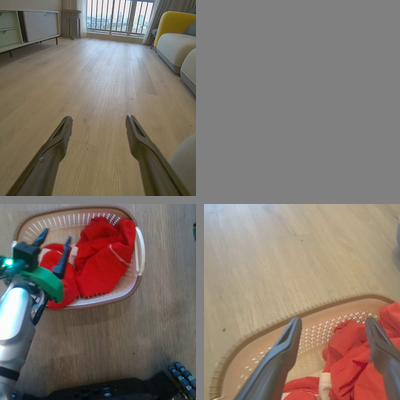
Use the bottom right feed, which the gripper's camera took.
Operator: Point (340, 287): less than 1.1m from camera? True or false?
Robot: true
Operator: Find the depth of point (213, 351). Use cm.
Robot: 38cm
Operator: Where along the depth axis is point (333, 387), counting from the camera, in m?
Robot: 0.26m
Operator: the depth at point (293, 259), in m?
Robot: 0.53m
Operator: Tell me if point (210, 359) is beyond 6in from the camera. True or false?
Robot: true
